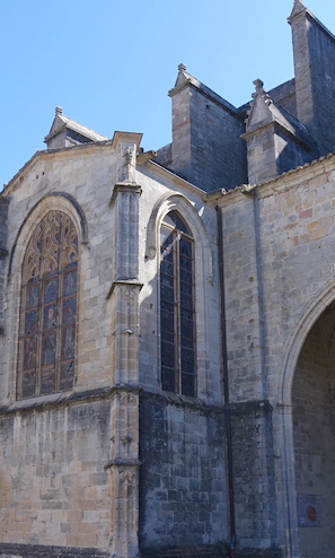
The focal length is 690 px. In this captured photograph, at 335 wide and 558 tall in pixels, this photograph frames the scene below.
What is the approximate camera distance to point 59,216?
14.8 m

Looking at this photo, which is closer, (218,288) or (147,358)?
(147,358)

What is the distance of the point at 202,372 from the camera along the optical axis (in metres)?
13.5

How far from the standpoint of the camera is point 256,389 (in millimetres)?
13340

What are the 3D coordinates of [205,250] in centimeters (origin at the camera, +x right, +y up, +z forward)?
(80, 59, 1457)

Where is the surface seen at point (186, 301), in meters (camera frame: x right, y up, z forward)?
(0.38, -0.44, 13.82)

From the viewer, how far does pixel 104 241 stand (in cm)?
1315

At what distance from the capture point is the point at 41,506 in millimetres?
12516

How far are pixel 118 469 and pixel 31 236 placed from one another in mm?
6457

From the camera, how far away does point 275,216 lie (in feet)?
46.8

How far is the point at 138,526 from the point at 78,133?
10.9 m

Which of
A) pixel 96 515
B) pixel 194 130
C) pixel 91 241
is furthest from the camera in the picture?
pixel 194 130

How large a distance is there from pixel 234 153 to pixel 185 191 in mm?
3972

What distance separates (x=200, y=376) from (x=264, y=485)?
7.72ft

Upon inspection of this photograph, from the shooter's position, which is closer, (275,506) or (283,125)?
(275,506)

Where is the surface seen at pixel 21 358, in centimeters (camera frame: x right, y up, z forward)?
(-307, -167, 1442)

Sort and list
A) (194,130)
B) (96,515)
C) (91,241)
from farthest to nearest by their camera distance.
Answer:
1. (194,130)
2. (91,241)
3. (96,515)

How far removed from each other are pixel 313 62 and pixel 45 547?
12429 millimetres

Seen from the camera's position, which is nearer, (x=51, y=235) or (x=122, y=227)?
(x=122, y=227)

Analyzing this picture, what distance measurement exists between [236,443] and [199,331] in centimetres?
229

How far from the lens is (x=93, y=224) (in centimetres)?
1360

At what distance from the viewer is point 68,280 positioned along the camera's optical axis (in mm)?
14010

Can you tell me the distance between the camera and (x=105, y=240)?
13.1 meters
